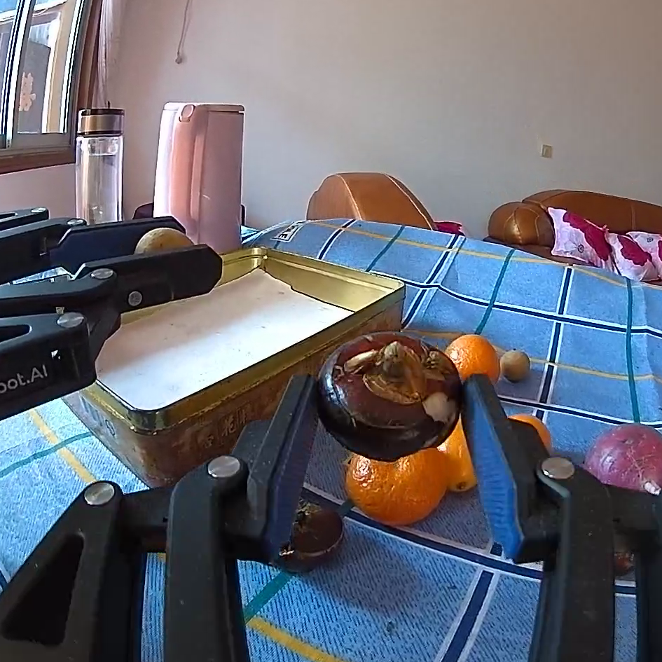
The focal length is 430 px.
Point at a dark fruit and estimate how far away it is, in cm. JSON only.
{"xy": [387, 387], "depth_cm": 10.7}
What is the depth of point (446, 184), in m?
2.777
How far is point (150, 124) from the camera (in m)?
2.268
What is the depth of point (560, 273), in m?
0.470
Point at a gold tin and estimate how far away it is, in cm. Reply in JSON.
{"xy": [162, 444], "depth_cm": 17.3}
